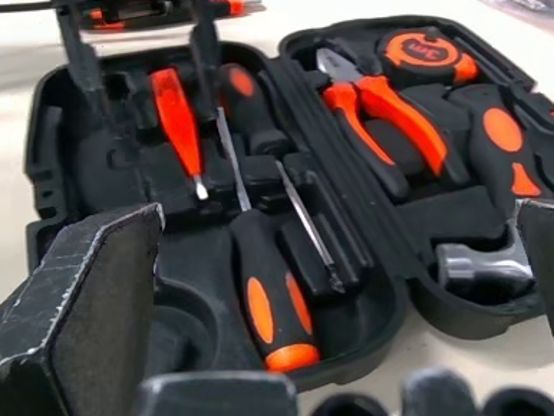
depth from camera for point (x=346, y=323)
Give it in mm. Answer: Roughly 237 millimeters from the viewpoint.
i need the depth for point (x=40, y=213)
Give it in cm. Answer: The depth is 25.9 centimeters.
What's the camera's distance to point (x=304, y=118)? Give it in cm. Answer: The camera is 31.2 centimeters from point (x=304, y=118).
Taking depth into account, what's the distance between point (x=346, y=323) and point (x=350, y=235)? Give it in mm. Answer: That's roughly 41 millimeters.
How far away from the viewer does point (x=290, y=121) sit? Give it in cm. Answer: Estimated at 31.8 centimeters.
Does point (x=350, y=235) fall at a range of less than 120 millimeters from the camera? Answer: no
